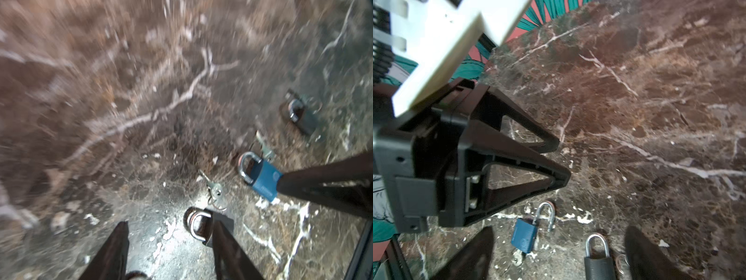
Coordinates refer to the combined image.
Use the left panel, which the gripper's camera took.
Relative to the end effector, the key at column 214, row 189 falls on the right.
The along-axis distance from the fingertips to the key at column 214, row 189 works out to 89 millimeters.
